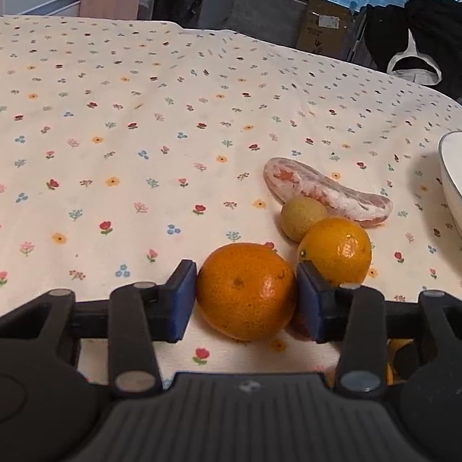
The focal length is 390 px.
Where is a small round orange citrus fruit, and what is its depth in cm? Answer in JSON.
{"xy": [247, 290], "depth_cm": 14.2}
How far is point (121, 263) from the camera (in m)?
0.17
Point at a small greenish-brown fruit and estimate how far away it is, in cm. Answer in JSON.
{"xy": [302, 211], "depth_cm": 20.8}
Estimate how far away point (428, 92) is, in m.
0.51
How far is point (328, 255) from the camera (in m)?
0.17
